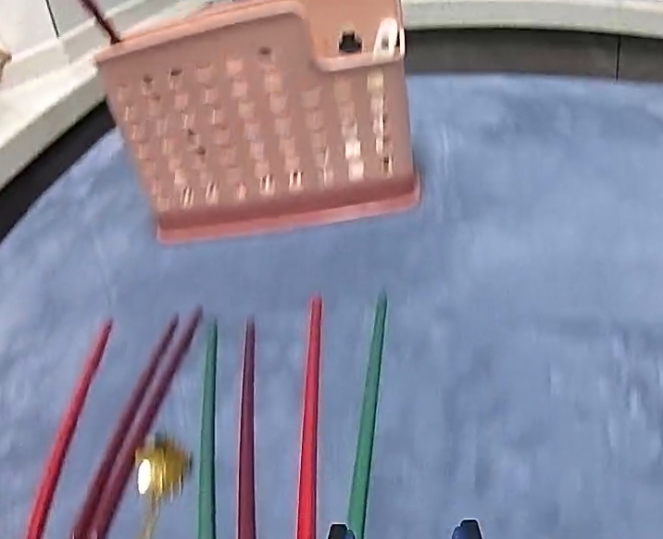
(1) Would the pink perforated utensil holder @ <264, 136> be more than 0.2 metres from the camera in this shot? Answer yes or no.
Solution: yes
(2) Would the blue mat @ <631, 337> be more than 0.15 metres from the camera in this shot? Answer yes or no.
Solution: yes
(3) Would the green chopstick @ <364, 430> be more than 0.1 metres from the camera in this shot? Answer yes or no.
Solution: yes
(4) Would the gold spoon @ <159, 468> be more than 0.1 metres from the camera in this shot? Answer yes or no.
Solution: yes
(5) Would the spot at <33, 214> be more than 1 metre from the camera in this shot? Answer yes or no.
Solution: no
